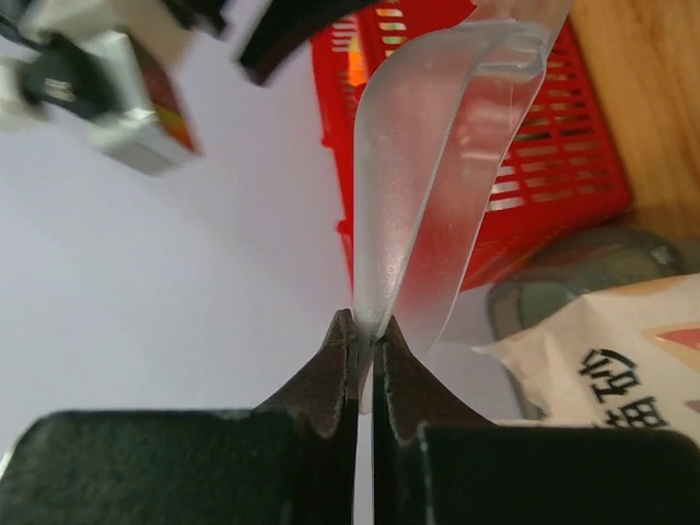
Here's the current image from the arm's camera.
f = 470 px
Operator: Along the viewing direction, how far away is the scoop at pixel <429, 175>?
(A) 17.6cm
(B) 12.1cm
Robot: B
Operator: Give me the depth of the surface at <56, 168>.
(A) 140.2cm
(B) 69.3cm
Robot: B
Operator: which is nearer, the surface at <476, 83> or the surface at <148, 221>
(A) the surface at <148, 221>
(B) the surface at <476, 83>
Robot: B
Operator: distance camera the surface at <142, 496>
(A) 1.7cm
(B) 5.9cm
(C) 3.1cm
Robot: C
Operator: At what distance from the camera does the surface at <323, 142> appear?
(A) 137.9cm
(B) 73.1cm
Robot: B
